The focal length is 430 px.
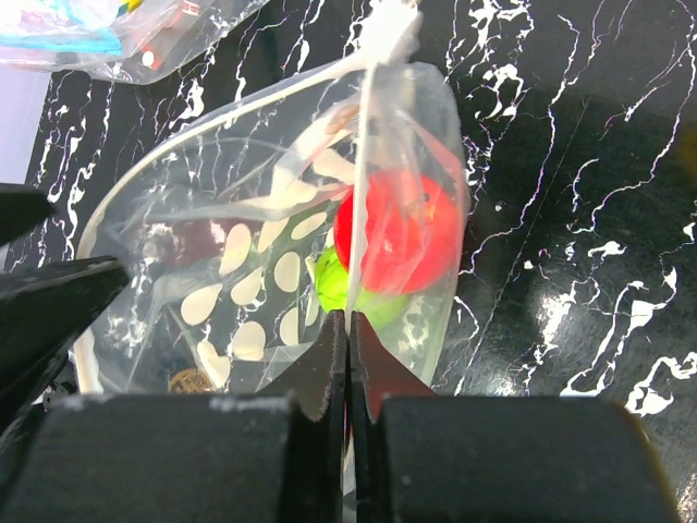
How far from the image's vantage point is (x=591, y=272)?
11.95 inches

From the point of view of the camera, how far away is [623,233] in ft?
0.97

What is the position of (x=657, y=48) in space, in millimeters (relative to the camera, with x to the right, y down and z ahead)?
(208, -148, 288)

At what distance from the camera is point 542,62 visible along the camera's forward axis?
12.40 inches

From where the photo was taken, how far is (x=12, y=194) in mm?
139

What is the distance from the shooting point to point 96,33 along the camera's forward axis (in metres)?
0.35

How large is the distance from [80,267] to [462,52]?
318 mm

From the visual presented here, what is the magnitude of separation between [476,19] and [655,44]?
0.412 feet

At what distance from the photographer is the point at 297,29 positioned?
39.3 centimetres

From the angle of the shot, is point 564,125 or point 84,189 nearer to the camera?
point 564,125

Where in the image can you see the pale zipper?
(316, 76)

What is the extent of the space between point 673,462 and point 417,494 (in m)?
0.35

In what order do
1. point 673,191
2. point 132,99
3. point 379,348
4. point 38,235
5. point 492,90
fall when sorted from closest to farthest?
1. point 379,348
2. point 673,191
3. point 492,90
4. point 132,99
5. point 38,235

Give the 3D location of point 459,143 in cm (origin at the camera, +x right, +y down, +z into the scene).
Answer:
(8.3, -9.6, 33.1)

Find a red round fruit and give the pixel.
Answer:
[394,234]

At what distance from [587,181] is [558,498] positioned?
32.5cm

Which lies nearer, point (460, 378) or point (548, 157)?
point (548, 157)

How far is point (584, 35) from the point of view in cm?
30.4

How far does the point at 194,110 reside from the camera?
44.0 centimetres
